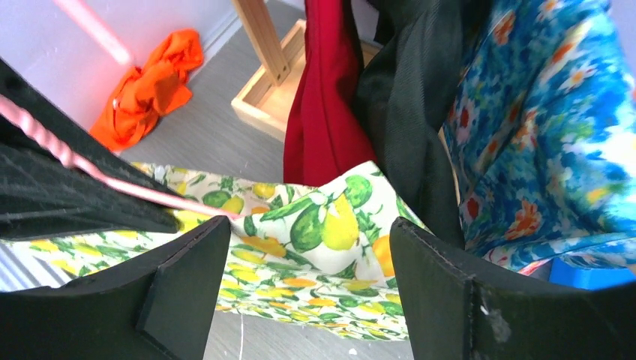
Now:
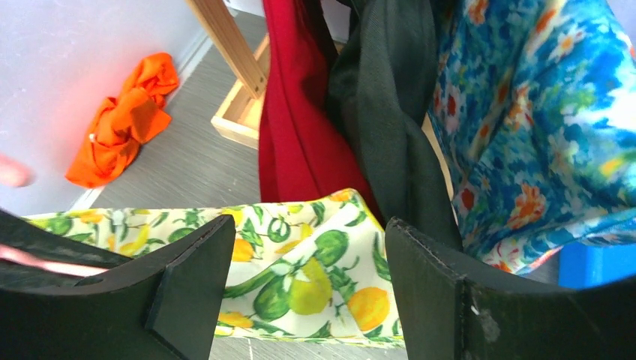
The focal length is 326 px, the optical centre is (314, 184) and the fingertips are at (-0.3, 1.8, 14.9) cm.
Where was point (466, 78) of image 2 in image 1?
[482, 94]
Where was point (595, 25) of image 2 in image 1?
[605, 64]
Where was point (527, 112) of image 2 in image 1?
[533, 135]
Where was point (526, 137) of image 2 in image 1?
[529, 158]
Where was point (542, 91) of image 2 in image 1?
[548, 118]
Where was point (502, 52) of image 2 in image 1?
[519, 75]
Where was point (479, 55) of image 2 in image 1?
[498, 74]
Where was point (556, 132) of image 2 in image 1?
[554, 157]
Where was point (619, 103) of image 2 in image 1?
[614, 139]
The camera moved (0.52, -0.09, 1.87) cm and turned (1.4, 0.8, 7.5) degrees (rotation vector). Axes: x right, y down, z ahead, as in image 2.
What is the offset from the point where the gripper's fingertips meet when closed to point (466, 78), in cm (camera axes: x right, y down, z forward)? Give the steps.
Match in image 1: (482, 94)
Lens distortion: small
With the camera's turn undone = (482, 94) rotated by (-1.4, -0.8, -7.5) degrees = (463, 83)
Disparity in y = 83 - 78 = 5 px, too small to triangulate
Depth ≈ 31.9 cm
Right of the camera ≈ 15.1 cm
Down from the camera ≈ -10.5 cm
Offset = (right, down, depth) - fingertips = (15.1, -10.5, 31.9) - (-0.3, 1.8, 14.9) = (15.4, -12.3, 17.0) cm
Is that point where the fingertips would close? no
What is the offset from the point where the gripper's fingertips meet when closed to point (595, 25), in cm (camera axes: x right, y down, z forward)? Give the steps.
Match in image 1: (605, 64)
Lens distortion: small
With the camera's turn undone = (605, 64) rotated by (-1.4, -0.8, -7.5) degrees = (577, 39)
Disparity in x = 577 - 595 = -18 px
Pixels from centre = 577 - 314 = 263 px
Depth = (focal length × move right - pixels from centre × move ahead) / disparity = (326 × 0.52 - 263 × 1.87) / (-18) = (169.52 - 491.81) / (-18) = -322.29 / (-18) = 17.9 cm
Right of the camera ≈ 15.6 cm
Down from the camera ≈ -8.8 cm
Offset = (right, down, depth) - fingertips = (15.6, -8.8, 17.9) - (-0.3, 1.8, 14.9) = (15.9, -10.6, 3.0) cm
Is that point where the fingertips would close? no
